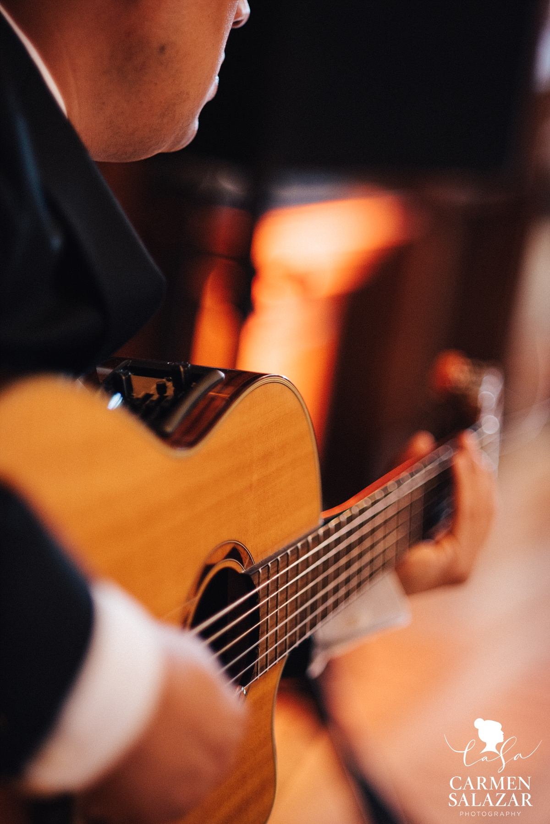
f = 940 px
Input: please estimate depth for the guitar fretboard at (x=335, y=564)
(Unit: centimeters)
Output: 91.2 cm.
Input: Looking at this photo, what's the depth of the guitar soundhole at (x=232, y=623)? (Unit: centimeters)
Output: 76.4 cm.
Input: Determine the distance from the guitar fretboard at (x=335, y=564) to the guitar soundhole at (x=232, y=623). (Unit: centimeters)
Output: 17.7 cm.
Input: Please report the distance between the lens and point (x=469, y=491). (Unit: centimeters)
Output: 116.1 cm.
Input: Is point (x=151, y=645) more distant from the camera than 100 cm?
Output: No.
